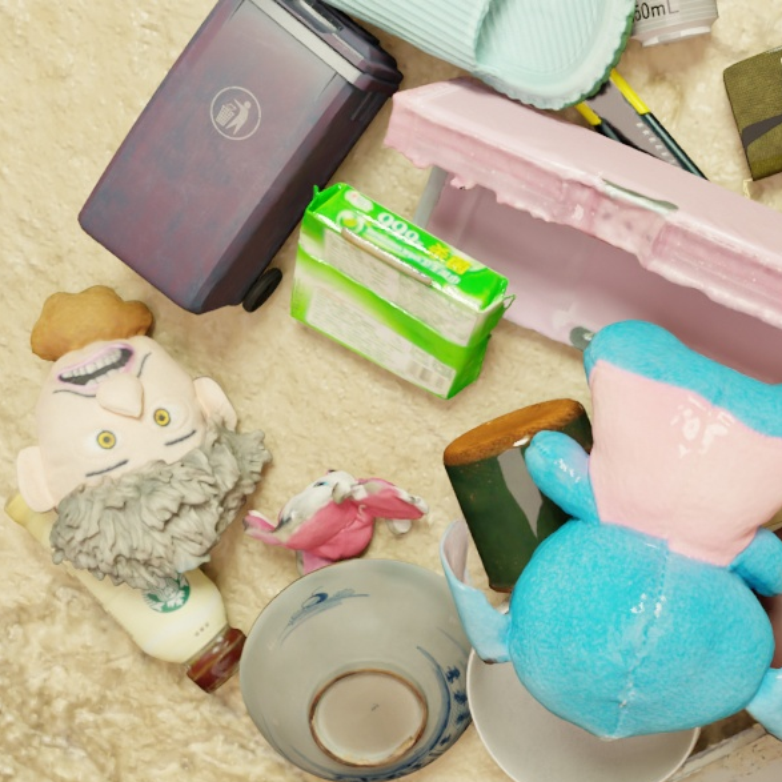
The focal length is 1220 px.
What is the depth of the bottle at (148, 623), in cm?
72.3
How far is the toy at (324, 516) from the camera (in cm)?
70.2
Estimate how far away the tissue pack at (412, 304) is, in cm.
63.8
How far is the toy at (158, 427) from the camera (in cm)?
67.6
